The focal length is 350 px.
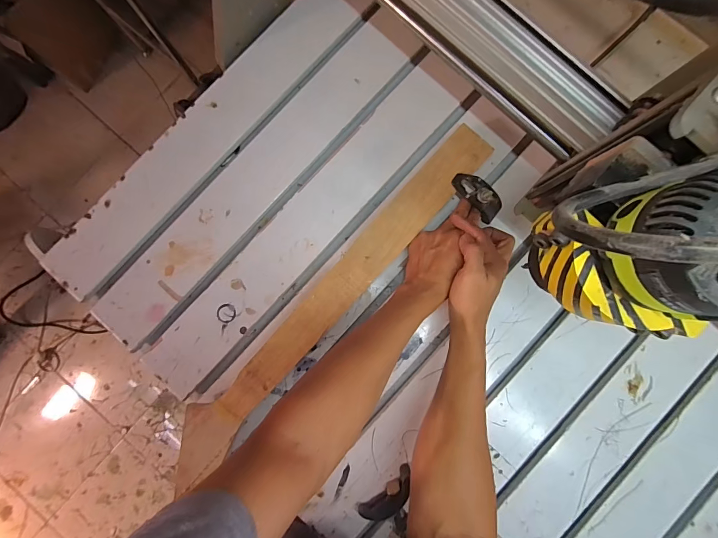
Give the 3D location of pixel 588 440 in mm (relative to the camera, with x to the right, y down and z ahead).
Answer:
(326, 243, 500)

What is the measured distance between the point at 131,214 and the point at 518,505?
0.699 m

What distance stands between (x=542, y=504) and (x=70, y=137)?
71.55 inches

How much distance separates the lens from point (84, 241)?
0.516 meters

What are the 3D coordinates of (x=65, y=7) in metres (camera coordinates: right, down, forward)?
(-0.930, -0.829, 1.118)

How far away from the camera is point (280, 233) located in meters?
0.521

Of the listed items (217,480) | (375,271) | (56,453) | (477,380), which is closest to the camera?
(217,480)

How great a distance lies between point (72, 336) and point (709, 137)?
1674 mm

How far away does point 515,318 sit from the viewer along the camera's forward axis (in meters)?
0.511

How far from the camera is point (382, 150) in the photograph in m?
0.535

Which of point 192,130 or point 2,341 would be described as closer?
point 192,130

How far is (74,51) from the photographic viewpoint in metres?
1.236

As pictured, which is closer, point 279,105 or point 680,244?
point 680,244

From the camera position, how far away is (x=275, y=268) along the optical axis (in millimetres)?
519

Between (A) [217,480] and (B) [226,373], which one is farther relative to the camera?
(B) [226,373]

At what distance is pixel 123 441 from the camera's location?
1264 millimetres

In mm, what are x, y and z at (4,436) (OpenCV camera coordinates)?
(-1254, 591, 1246)

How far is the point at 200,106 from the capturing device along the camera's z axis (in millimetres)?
529

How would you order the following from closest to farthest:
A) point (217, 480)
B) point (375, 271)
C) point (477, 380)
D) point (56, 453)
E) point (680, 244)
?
point (680, 244), point (217, 480), point (477, 380), point (375, 271), point (56, 453)

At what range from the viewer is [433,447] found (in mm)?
398

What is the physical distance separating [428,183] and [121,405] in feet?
4.570

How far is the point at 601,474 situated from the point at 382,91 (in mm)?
638

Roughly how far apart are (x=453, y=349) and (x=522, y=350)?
0.148m
